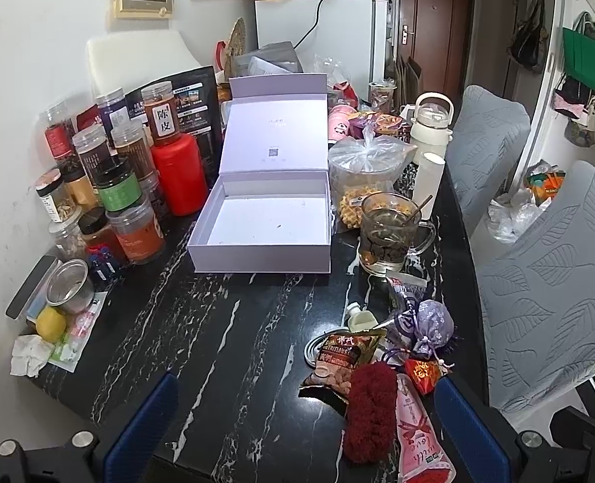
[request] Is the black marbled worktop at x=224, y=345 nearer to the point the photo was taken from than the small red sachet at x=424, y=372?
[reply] no
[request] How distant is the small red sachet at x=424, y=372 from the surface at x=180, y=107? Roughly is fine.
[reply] 65 cm
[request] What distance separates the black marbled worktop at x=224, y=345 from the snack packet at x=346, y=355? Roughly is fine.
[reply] 17 cm
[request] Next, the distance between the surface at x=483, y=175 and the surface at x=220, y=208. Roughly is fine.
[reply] 65 cm
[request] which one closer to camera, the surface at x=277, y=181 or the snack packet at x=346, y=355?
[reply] the snack packet at x=346, y=355
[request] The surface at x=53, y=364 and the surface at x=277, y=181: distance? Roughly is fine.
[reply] 54 cm
